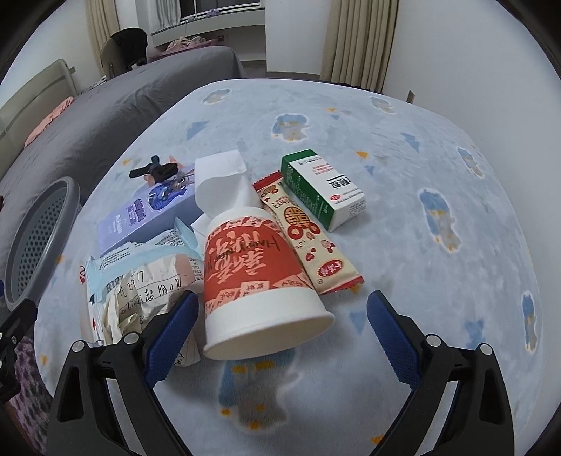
1. Guess how far the point at x=305, y=201 is from the lens. Use inches. No need to be exact.
8 in
2. Distance between the point at x=402, y=363 and the point at x=103, y=279 please
Use inches. No need to be exact.
7 in
3. Which is at a greater distance from the camera, the point at x=220, y=120 or the point at x=105, y=154?
the point at x=105, y=154
4. need distance the point at x=414, y=217 to the point at x=305, y=201
Use inches. No need to be exact.
5 in
5. Please tell me the depth of the point at x=414, y=217 as seen from the camera. Use inches. No need to be exact.
8 in
6. How do the point at x=402, y=363 and the point at x=103, y=279 compare, which is closer to the camera?
the point at x=402, y=363
7. How far from the camera would you say the point at x=350, y=109 is in inches? No need to be exact.
13 in
